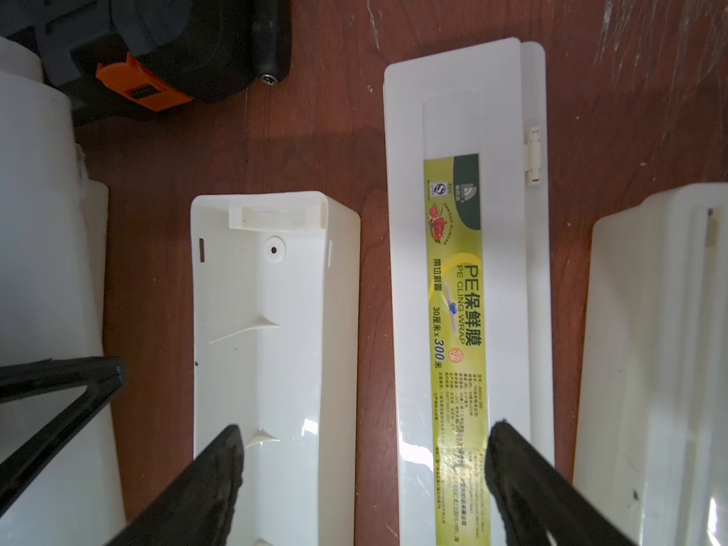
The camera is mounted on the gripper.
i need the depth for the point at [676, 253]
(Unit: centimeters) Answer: 10.5cm
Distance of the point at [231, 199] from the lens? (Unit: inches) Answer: 7.1in
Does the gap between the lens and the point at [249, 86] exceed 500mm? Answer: nope
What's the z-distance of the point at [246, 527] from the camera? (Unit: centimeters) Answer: 24.8cm
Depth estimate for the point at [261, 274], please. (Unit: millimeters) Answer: 243mm
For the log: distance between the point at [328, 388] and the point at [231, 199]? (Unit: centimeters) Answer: 11.7cm
